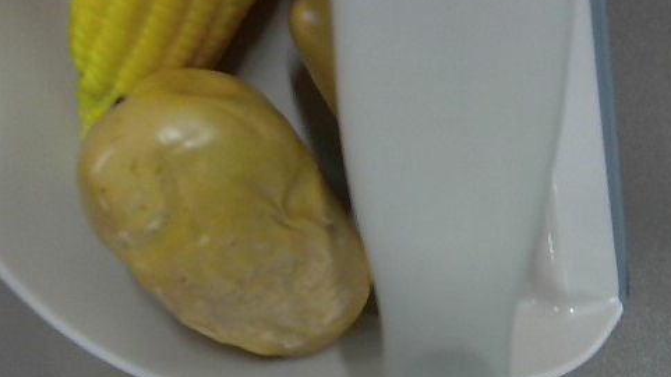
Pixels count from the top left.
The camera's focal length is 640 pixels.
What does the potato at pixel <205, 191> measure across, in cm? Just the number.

5.3

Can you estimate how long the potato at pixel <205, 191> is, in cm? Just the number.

8.1

